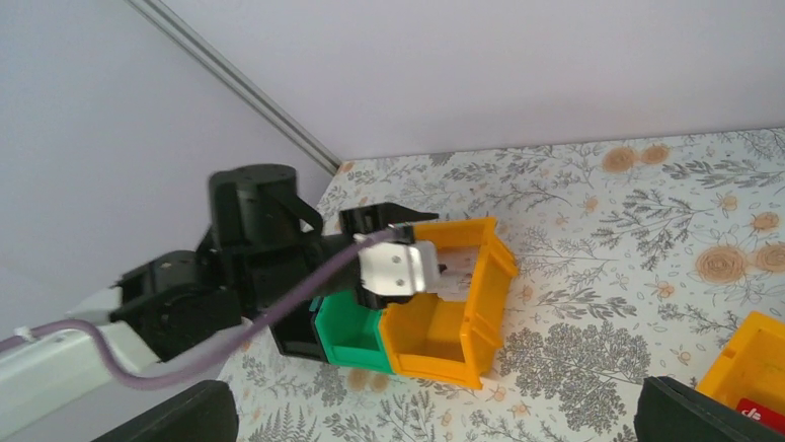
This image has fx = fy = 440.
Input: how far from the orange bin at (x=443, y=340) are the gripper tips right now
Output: 0.447 m
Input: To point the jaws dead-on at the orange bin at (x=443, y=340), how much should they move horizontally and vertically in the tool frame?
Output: 0.003 m to the right, then 0.261 m down
